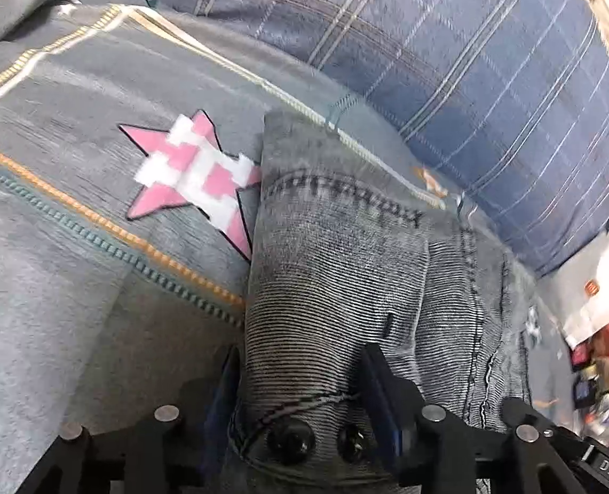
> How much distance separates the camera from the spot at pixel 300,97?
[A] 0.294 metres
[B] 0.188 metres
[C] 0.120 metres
[A]
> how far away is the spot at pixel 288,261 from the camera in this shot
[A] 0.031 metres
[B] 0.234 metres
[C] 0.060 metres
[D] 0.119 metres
[D]
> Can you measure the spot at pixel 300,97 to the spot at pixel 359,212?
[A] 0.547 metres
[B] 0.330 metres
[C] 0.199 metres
[C]
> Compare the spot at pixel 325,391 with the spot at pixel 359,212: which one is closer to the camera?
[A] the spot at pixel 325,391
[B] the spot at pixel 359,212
[A]
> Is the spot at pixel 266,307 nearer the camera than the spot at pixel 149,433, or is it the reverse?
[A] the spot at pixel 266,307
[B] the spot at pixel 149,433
[B]
